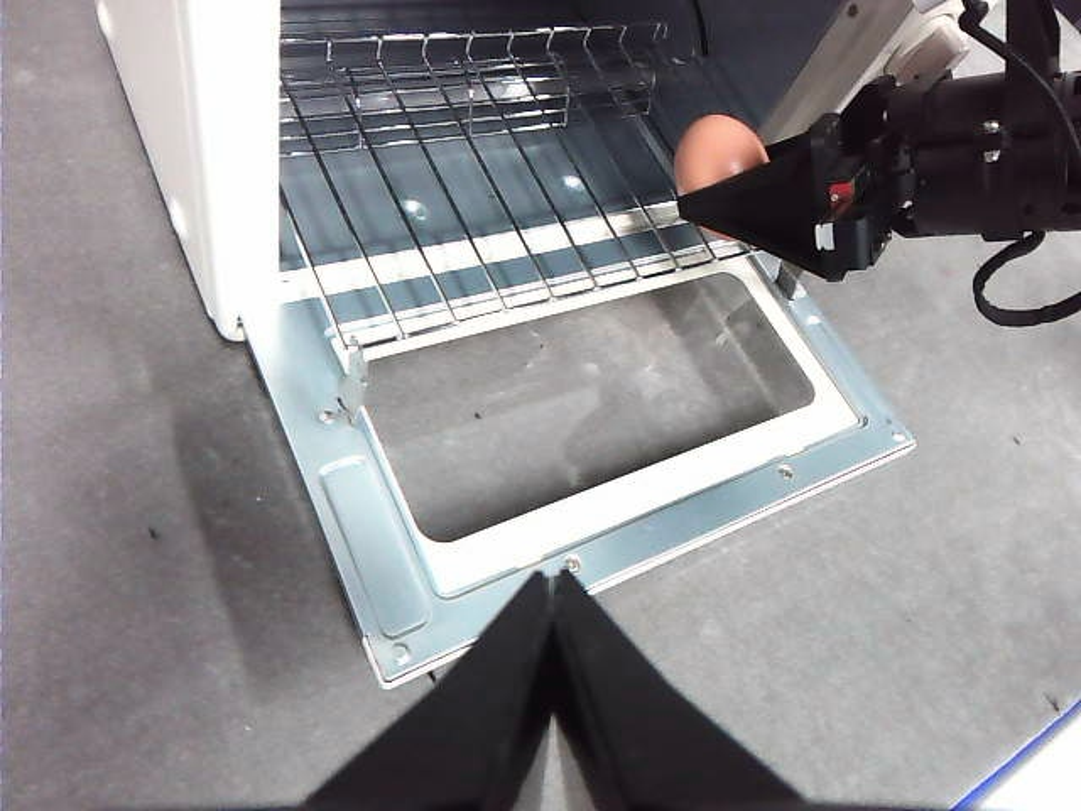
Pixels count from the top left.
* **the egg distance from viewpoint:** 0.373 metres
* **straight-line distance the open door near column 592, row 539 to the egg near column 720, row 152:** 0.196 metres
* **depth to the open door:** 0.346 metres
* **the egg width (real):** 0.041 metres
